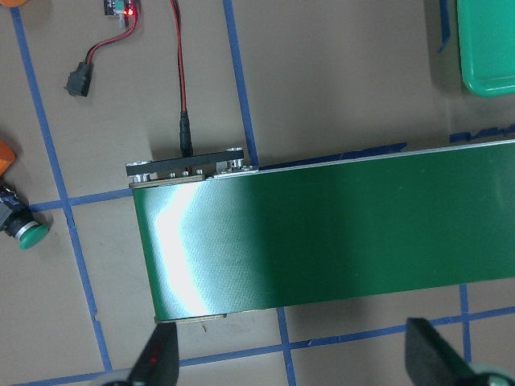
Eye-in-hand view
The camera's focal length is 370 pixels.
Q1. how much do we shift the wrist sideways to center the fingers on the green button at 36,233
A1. left: 0.281 m

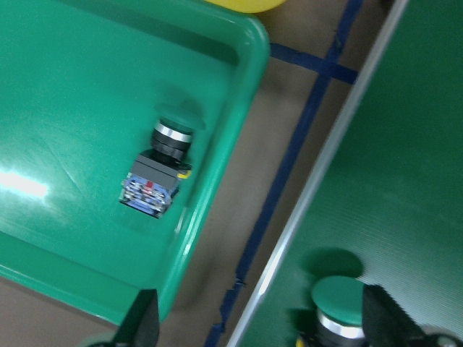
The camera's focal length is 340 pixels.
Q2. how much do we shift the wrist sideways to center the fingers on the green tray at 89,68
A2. left: 0.124 m

